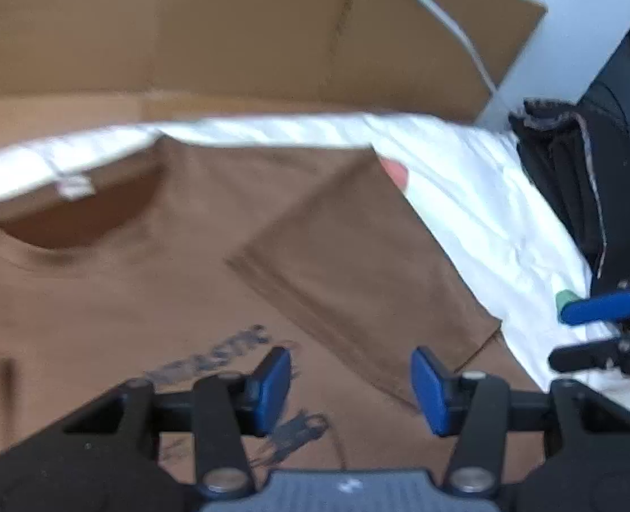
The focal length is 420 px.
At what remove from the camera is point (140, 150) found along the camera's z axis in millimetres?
355

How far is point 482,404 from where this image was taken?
0.08 meters

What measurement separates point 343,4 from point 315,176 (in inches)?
7.71

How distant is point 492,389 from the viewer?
0.09m

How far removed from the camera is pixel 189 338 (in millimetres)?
271

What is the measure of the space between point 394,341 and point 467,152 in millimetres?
300

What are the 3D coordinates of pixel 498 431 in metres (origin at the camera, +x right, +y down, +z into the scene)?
(0.035, 0.034, 0.071)

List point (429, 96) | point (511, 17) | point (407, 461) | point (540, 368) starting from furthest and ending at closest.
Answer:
1. point (429, 96)
2. point (511, 17)
3. point (540, 368)
4. point (407, 461)

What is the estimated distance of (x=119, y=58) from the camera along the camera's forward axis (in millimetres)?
440

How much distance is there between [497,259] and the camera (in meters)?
0.40

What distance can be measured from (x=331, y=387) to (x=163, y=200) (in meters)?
0.20

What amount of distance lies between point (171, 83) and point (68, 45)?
0.509 ft

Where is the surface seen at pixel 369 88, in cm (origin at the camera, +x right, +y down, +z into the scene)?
(6.4, -20.6, 48.6)

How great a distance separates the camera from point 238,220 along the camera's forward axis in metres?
0.34

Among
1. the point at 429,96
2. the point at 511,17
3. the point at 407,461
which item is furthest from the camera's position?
the point at 429,96

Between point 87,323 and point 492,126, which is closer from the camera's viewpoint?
point 87,323

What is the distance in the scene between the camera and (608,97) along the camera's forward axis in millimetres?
685

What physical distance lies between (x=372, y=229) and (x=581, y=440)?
319mm

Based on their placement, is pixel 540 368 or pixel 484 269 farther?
pixel 484 269

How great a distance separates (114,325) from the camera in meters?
0.26

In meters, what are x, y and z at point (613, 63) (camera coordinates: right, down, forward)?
(0.609, -0.404, 0.641)

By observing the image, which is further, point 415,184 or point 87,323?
point 415,184

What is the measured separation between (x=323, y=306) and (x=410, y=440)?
117 millimetres
